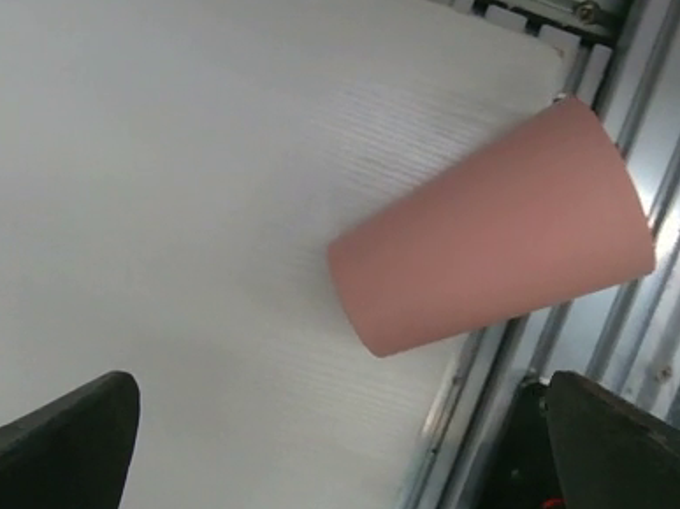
Question: Say the depth of the point at [624, 392].
Answer: 35.8 centimeters

Question: Distance between the point at [132, 7] and the point at [167, 248] please
Answer: 12.5 centimeters

Question: Tell me how far into the scene the point at [132, 7] sits, measured from the camera.
Answer: 36.1 centimeters

Question: What is the depth value of the point at [211, 150]?
Answer: 36.3 centimeters

Question: depth of the point at [232, 360]
Answer: 36.7 centimeters

Question: Tell me the distance from the camera to the point at [250, 229].
Answer: 36.4 centimeters

